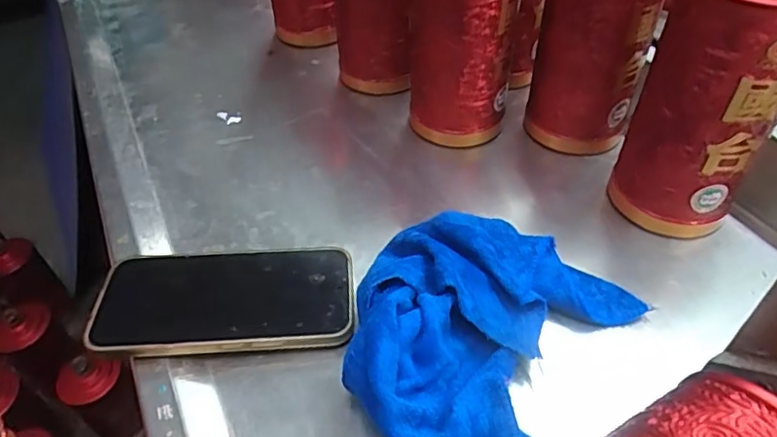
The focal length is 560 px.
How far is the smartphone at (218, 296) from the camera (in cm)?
36.4
